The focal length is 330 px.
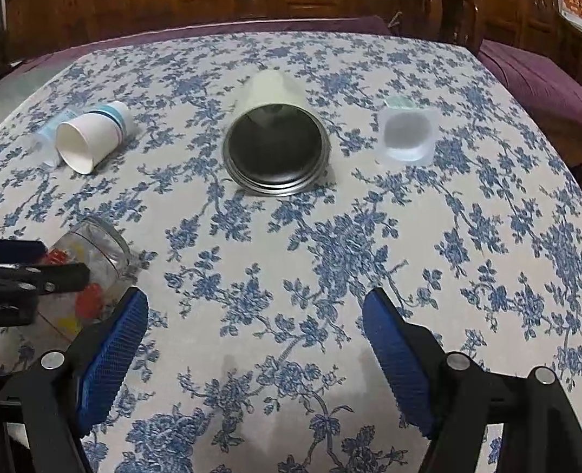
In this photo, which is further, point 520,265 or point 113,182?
point 113,182

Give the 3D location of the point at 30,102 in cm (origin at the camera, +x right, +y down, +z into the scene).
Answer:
(-55.5, -27.9, 51.0)

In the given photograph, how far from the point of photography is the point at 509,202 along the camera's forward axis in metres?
0.292

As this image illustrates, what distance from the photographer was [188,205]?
0.977ft

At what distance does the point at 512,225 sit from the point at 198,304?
11.45 inches

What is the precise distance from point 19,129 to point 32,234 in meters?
0.331

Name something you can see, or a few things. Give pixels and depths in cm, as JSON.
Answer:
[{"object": "white paper cup", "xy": [92, 140], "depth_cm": 30.6}, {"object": "blue floral tablecloth", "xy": [311, 264], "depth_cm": 25.4}, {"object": "cream steel-lined tumbler", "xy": [276, 144], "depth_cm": 30.2}, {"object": "small plastic cup", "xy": [406, 134], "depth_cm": 30.6}]

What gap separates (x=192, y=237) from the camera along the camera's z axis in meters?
0.273

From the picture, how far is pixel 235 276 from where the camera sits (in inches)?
9.77

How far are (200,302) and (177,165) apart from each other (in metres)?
0.170

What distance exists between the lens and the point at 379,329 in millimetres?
103

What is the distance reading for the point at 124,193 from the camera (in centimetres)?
31.1

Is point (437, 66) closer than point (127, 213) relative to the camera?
No

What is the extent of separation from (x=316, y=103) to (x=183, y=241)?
264 millimetres

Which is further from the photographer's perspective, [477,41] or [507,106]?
[477,41]

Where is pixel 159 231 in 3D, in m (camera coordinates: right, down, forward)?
(-0.115, -0.003, 0.278)

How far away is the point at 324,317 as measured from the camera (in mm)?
226

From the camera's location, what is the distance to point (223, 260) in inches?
10.16
